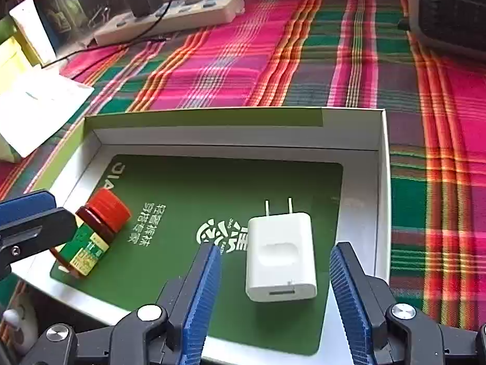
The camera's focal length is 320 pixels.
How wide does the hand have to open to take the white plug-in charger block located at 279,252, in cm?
3.2 centimetres

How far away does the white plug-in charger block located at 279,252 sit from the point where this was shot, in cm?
14.9 centimetres

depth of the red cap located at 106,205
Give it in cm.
18.1 centimetres

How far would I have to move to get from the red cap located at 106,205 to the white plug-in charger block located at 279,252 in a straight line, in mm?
114 millimetres

